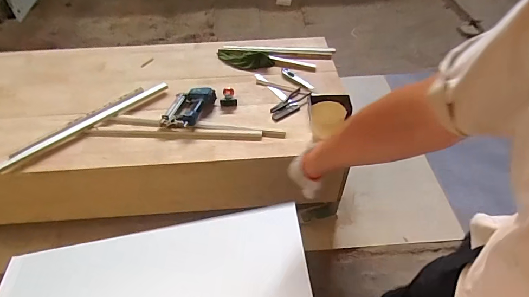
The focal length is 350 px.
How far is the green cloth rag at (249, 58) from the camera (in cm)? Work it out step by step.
Edges: (218, 59), (274, 62)
Physical span across the line of sight ≈ 26.9 cm
Apparent span = √((274 - 218)² + (62 - 59)²) = 56 px
Depth = focal length · physical span / apparent span = 350 · 26.9 / 56 = 168.1 cm
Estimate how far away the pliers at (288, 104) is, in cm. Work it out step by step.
Edges: (273, 121), (310, 92)
Physical span across the line of sight ≈ 19.7 cm
Apparent span = √((310 - 273)² + (121 - 92)²) = 47 px
Depth = focal length · physical span / apparent span = 350 · 19.7 / 47 = 146.7 cm
